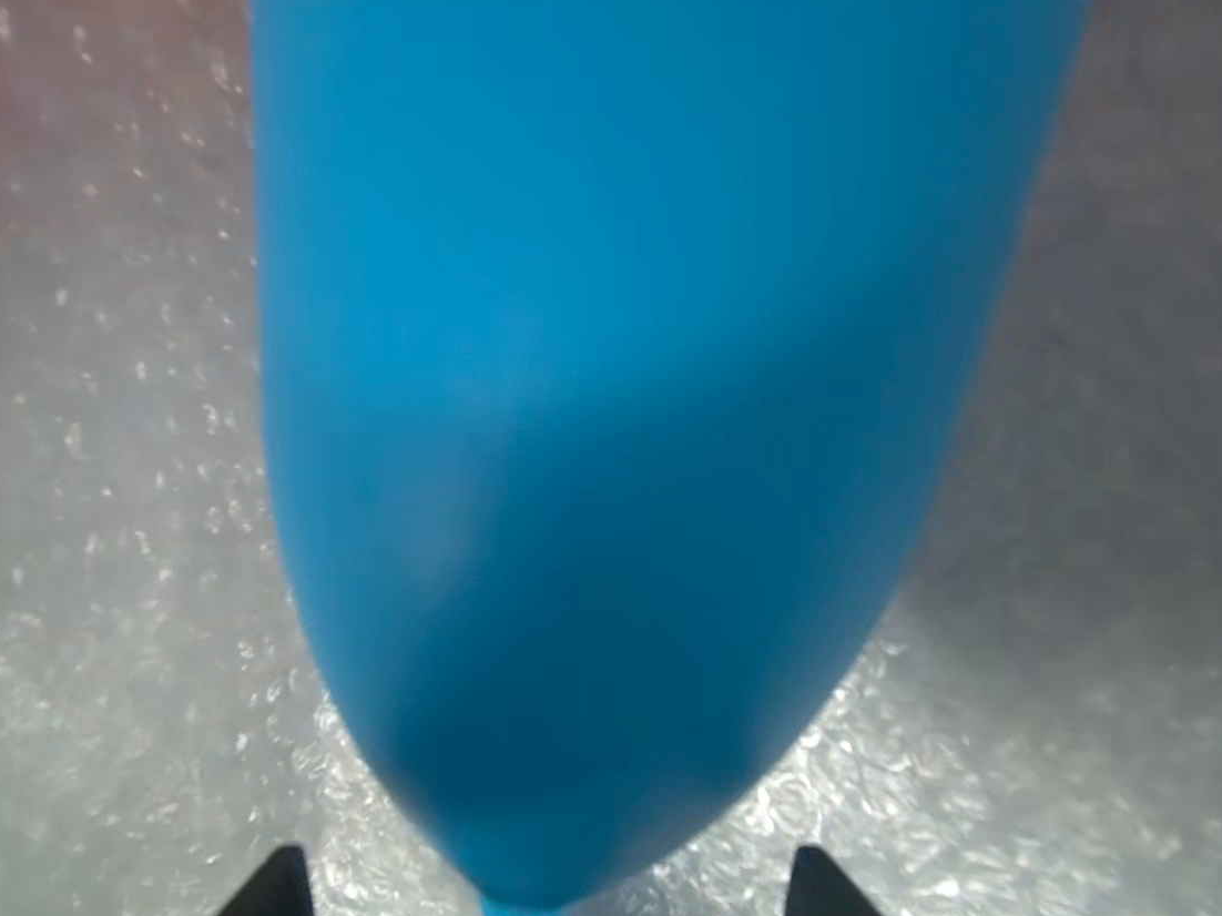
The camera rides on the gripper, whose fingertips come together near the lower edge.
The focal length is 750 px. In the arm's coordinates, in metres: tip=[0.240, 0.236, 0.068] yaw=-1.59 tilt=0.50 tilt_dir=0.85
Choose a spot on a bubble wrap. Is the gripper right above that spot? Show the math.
Bubble wrap: pixel (1218, 760)
Where the gripper would land: (556, 898)
Offset right in the picture ≈ 0.086 m
Offset up in the picture ≈ 0.008 m
Picture right, in the arm's axes = (cos(yaw), sin(yaw)) = (cos(-1.59), sin(-1.59)) = (-0.019, -1.000)
Picture up, in the arm's axes = (-sin(yaw), cos(yaw)) = (1.000, -0.019)
Move = offset right × picture right + offset up × picture up = 0.086 × (-0.019, -1.000) + 0.008 × (1.000, -0.019) = (0.006, -0.086) m
Goal = tip + move = (0.240, 0.236) + (0.006, -0.086) = (0.246, 0.150) m
Distance to move = √(0.006² + (-0.086)²) = 0.086 m
Lined up (within 0.02 m)? 0.086 ≥ 0.02, so no
